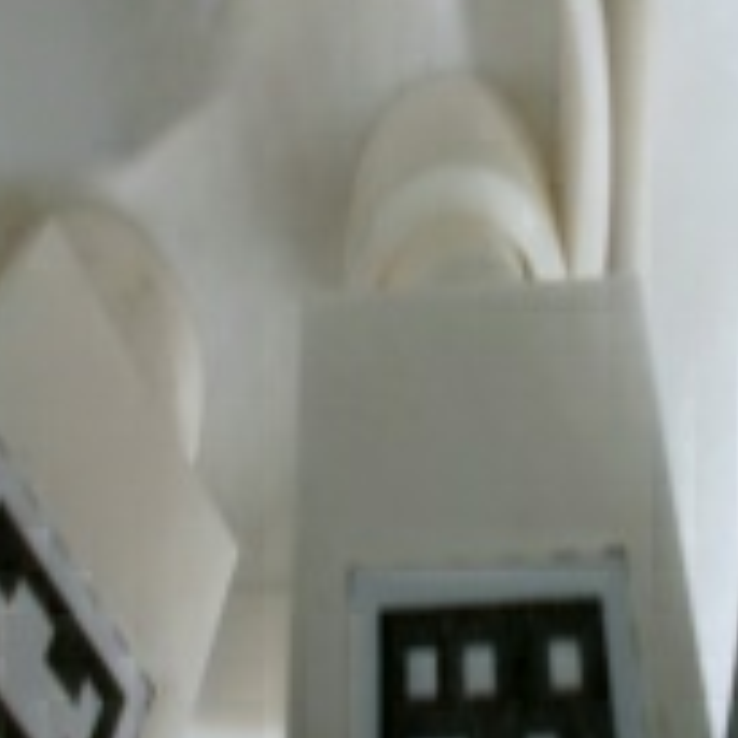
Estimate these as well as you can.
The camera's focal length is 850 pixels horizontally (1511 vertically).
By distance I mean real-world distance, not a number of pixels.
**Question:** Please determine how far apart pixel column 148, row 552 and pixel column 298, row 29 are. A rough figure will do.
**Answer:** 46 mm.

**Question:** What distance separates pixel column 266, row 234 from the camera? A rough figure will do.
**Answer:** 134 mm.

**Question:** What's the depth of pixel column 401, row 175 in this frame? A rough figure will do.
**Answer:** 104 mm.

